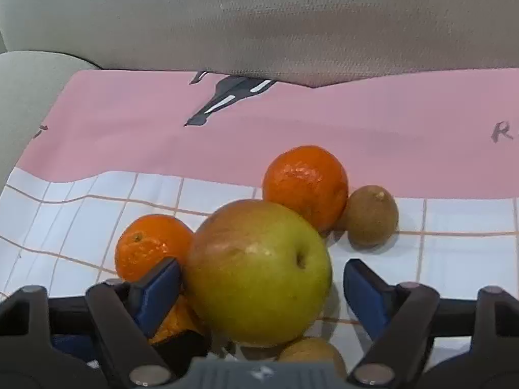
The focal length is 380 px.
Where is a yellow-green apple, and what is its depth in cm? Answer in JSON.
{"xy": [258, 267], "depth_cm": 11.8}
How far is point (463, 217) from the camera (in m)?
0.173
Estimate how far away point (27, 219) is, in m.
0.316
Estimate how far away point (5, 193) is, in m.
0.316
